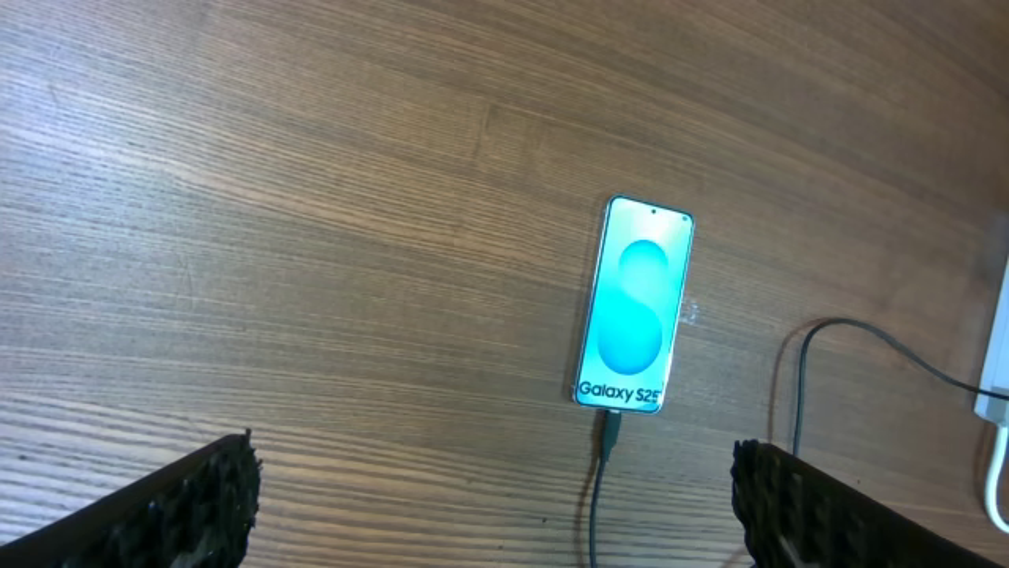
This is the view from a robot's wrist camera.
length (the phone): 14.5 centimetres
the phone range from camera: 35.6 centimetres
